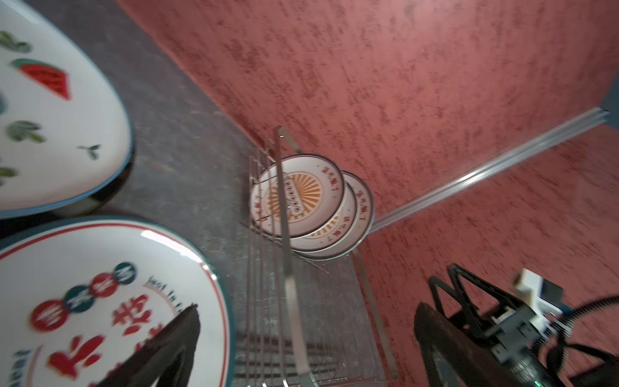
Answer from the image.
**Question:** In this image, how far are the gripper's fingertips from the dish rack seen at x=278, y=344 in mm?
**Answer:** About 291 mm

**Question:** Compute the distance along the gripper's forward axis from the finger tips to the plate seen at x=100, y=278. Measure in mm.
**Answer:** About 67 mm

**Question:** How far must I translate sideways so my jaws align with the plate seen at x=100, y=278 in mm?
**Answer:** Left: 164 mm

